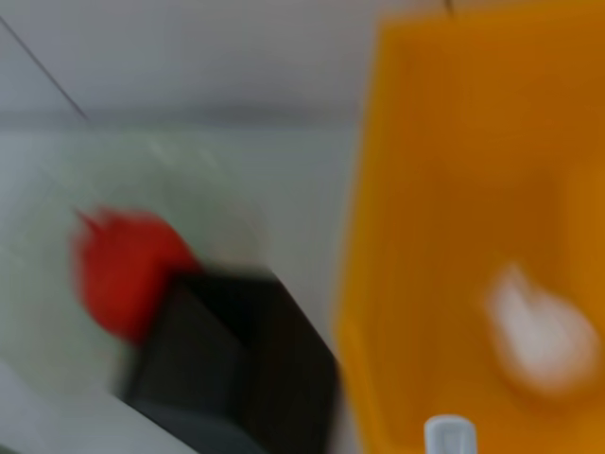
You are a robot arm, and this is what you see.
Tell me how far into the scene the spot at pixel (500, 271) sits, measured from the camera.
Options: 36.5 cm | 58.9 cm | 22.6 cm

36.5 cm

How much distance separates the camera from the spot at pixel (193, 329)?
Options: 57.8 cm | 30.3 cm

30.3 cm

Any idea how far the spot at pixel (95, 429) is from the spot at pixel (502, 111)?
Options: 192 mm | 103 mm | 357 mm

357 mm

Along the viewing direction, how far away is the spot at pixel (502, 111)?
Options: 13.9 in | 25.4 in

13.9 in

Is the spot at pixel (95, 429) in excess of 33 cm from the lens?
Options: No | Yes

Yes

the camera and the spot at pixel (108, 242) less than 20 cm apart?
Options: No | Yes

No

